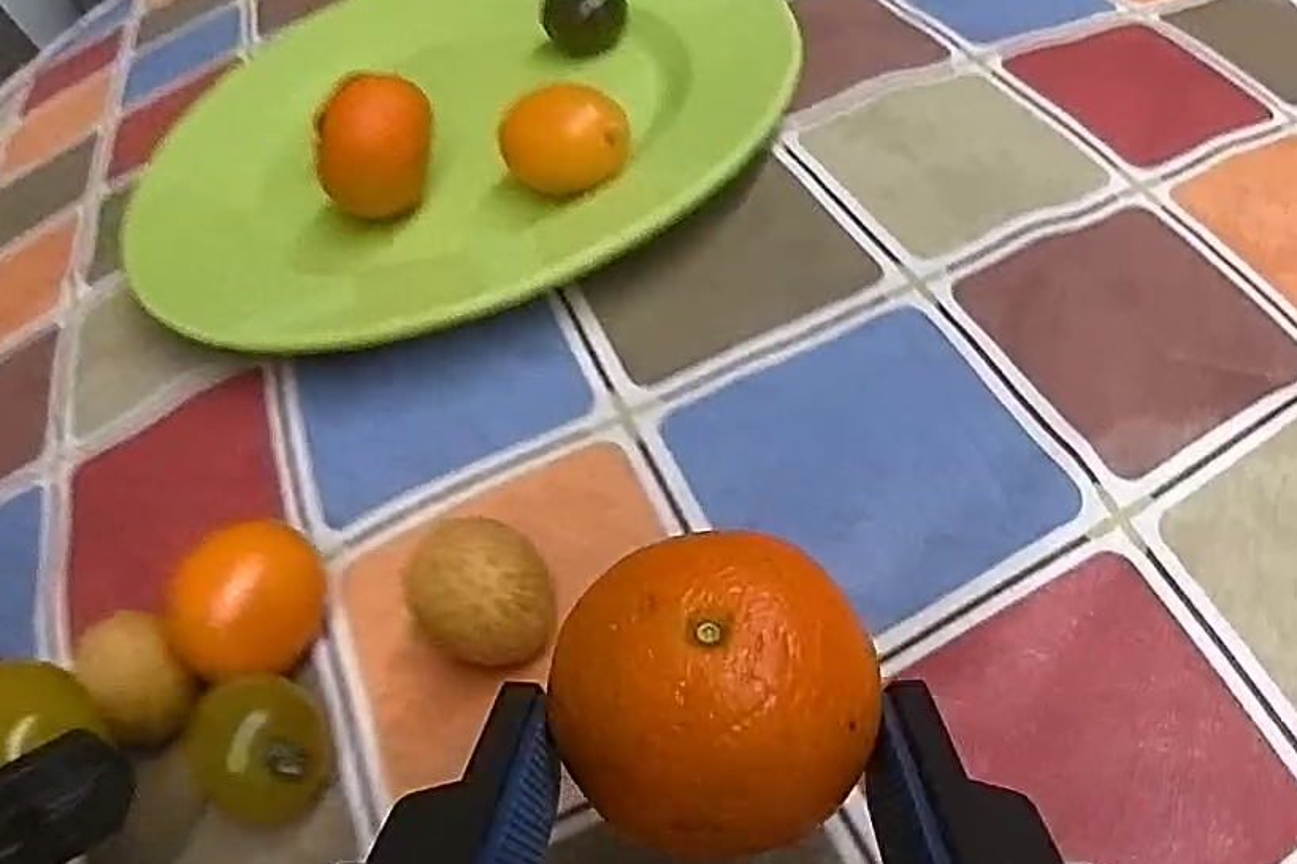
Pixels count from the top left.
> In a mirror-image copy of the picture, is the green fruit at (x=252, y=736) farther right than the orange at (x=711, y=679)?
Yes.
> After a horizontal flip of the image, would the orange at (x=711, y=679) sit on the right side of the green fruit at (x=252, y=736)?
No.
> If the orange at (x=711, y=679) and the green fruit at (x=252, y=736) swapped places, would the orange at (x=711, y=679) look smaller to the camera afterward?
Yes.
